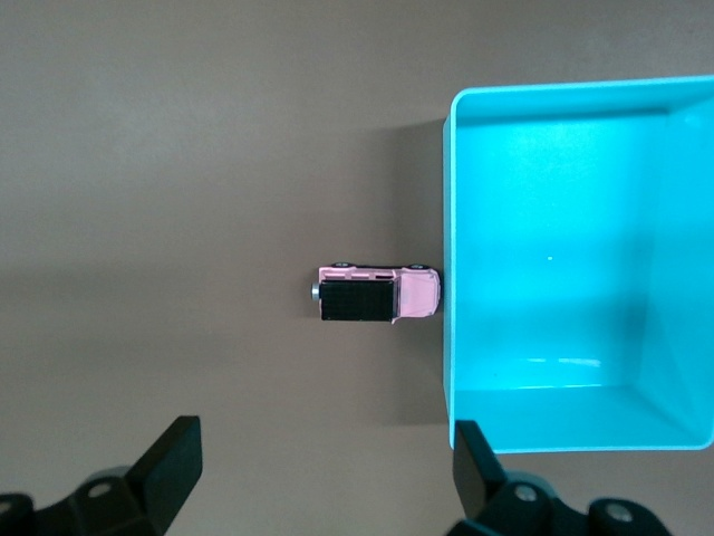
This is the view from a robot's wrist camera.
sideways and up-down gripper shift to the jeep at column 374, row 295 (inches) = right: 1.1, up: 0.2
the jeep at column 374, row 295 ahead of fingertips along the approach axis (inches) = 10.2
